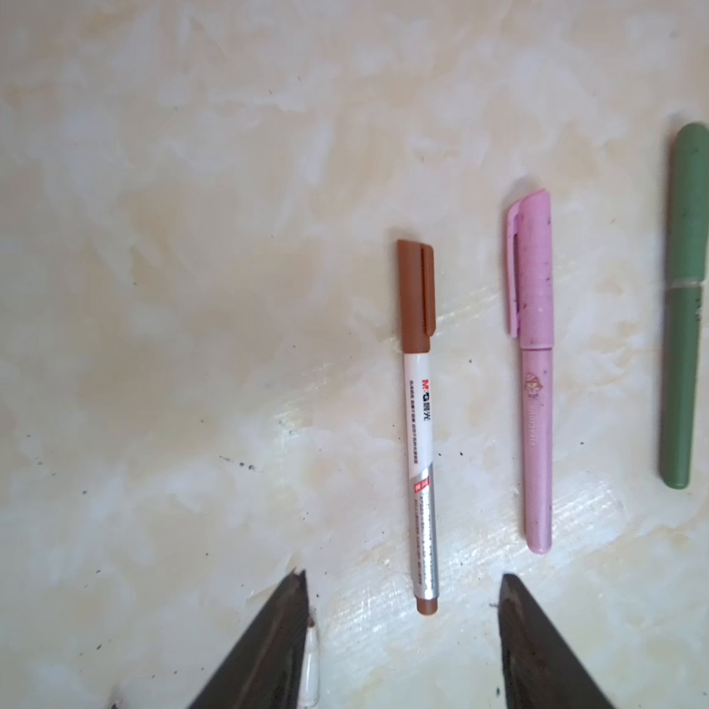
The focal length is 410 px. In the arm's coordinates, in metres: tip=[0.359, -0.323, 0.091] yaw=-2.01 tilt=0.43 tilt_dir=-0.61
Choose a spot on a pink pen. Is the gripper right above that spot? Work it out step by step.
Pink pen: pixel (527, 225)
Where the gripper would land: (383, 481)
Error right in the image ~ 0.056 m
Error up in the image ~ 0.096 m
Image right, in the arm's axes = (cos(yaw), sin(yaw)) = (cos(-2.01), sin(-2.01)) = (-0.425, -0.905)
Image up, in the arm's axes = (-sin(yaw), cos(yaw)) = (0.905, -0.425)
Move = error right * image right + error up * image up = 0.056 * (-0.425, -0.905) + 0.096 * (0.905, -0.425) = (0.063, -0.091) m
Goal = tip + move = (0.359, -0.323) + (0.063, -0.091) = (0.422, -0.414) m
Length of the move = sqrt(0.063**2 + (-0.091)**2) = 0.111 m
Lined up (within 0.02 m)? 0.111 >= 0.02, so no
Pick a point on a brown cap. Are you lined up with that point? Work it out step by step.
Brown cap: pixel (417, 255)
Where the gripper would land: (383, 481)
Error right in the image ~ 0.012 m
Error up in the image ~ 0.084 m
Image right, in the arm's axes = (cos(yaw), sin(yaw)) = (cos(-2.01), sin(-2.01)) = (-0.425, -0.905)
Image up, in the arm's axes = (-sin(yaw), cos(yaw)) = (0.905, -0.425)
Move = error right * image right + error up * image up = 0.012 * (-0.425, -0.905) + 0.084 * (0.905, -0.425) = (0.071, -0.047) m
Goal = tip + move = (0.359, -0.323) + (0.071, -0.047) = (0.430, -0.370) m
Length of the move = sqrt(0.071**2 + (-0.047)**2) = 0.085 m
Lined up (within 0.02 m)? 0.085 >= 0.02, so no
